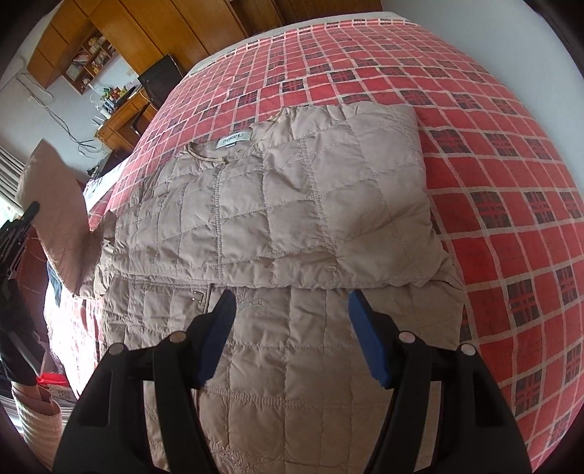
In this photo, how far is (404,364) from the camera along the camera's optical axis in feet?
0.200

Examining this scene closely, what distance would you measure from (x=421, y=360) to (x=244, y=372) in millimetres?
155

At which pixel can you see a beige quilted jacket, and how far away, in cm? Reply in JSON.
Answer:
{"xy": [292, 204], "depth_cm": 20.7}

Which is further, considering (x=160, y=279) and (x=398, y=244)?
(x=160, y=279)

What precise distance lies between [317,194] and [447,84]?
332mm

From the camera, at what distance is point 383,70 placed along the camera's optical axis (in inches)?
11.51

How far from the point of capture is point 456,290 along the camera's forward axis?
0.137 metres

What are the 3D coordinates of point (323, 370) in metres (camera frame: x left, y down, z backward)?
(-0.023, 0.099, -0.149)

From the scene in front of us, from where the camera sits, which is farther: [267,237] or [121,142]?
[121,142]

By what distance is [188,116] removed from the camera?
42.2cm

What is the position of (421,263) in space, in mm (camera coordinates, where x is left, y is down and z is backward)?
(-96, 17, -148)

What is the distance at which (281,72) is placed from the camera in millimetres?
380

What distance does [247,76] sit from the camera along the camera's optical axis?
420mm

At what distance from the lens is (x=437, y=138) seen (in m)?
0.210

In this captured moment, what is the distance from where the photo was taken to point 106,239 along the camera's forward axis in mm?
308

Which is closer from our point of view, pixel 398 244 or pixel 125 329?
pixel 398 244

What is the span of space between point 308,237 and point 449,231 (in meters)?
0.133

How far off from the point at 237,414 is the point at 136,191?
0.397 m

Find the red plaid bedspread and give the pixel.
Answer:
(493, 153)
